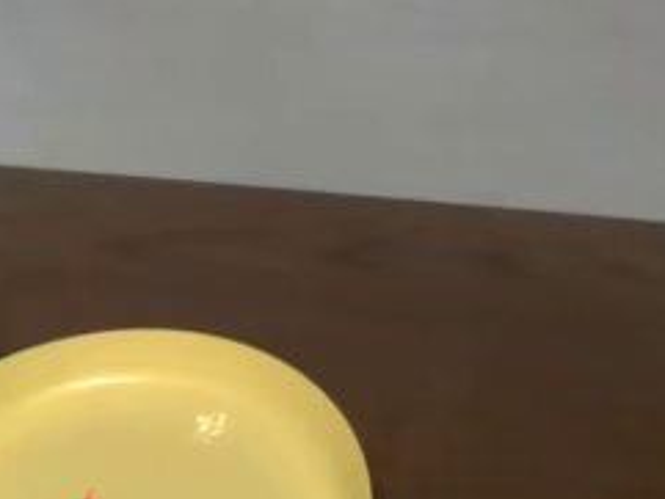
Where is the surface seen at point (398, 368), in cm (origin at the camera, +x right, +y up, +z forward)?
(3.1, -5.8, 44.2)

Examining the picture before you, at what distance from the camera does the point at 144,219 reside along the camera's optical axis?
1.840 feet

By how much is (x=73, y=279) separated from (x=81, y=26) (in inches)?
7.20

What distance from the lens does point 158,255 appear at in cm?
52.0

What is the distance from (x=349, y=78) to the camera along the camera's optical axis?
0.588 meters

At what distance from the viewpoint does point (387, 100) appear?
0.595 meters

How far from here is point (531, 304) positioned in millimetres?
511

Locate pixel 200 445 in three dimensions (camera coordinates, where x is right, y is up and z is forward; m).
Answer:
(-0.049, -0.072, 0.322)

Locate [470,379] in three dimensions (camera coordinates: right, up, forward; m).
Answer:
(0.065, -0.063, 0.439)

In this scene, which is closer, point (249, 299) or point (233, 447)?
point (233, 447)

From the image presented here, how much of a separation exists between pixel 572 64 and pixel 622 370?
216mm

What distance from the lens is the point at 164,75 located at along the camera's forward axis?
58.5 cm

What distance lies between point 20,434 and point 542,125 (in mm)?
404

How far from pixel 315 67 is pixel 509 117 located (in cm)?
12.9

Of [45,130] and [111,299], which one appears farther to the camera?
[45,130]

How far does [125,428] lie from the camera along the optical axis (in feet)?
1.079

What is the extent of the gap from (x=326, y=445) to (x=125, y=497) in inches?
2.87

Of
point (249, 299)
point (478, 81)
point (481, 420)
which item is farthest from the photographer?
point (478, 81)

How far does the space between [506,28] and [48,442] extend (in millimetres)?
390

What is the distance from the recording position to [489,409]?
1.377 ft

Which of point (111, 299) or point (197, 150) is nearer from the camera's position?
point (111, 299)

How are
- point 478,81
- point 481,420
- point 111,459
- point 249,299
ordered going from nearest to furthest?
point 111,459, point 481,420, point 249,299, point 478,81

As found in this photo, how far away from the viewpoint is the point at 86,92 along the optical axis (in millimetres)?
589
